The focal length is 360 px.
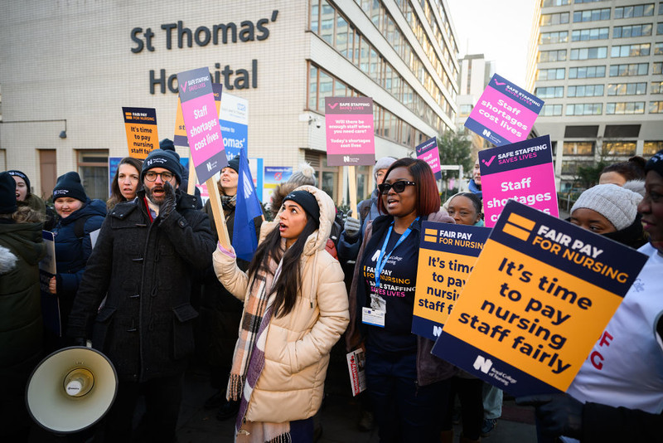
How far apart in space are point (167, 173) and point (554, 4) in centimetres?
7619

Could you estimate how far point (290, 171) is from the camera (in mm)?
13109

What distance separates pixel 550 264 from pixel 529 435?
2729 millimetres

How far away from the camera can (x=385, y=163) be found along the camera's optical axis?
457 centimetres

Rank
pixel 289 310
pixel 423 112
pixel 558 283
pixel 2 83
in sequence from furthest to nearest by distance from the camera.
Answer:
pixel 423 112, pixel 2 83, pixel 289 310, pixel 558 283

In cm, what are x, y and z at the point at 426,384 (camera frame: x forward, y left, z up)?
(210, -56, -96)

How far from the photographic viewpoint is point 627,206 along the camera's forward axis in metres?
1.91

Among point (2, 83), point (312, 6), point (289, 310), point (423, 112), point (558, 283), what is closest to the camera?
point (558, 283)

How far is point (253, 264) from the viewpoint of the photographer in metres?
2.40

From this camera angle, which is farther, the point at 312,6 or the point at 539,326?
the point at 312,6

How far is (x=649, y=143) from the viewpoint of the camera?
5859 cm

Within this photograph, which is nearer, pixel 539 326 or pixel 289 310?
pixel 539 326

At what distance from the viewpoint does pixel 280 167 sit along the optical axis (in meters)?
13.4

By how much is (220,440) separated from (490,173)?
306 cm

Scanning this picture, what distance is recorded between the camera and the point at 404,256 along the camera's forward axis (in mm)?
2268

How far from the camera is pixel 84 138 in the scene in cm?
1571

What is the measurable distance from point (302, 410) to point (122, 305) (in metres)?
1.38

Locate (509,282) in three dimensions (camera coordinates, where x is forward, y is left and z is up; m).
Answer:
(1.36, -0.68, -0.23)

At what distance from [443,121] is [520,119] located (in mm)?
43132

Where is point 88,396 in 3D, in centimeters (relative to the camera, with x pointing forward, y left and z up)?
(231, 158, -113)

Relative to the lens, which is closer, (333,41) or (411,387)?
(411,387)

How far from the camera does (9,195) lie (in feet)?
8.09

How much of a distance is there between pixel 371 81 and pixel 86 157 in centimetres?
1420
